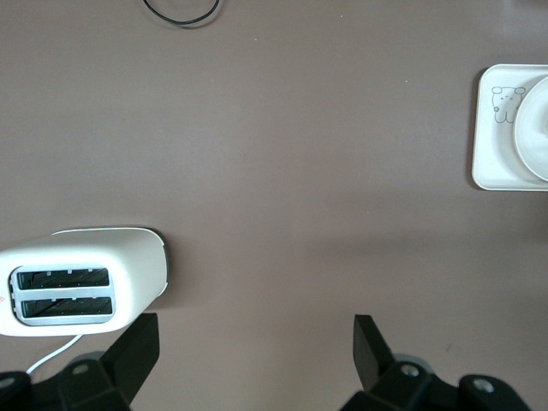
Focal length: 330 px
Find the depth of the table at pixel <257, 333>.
Maybe 64.4 cm.
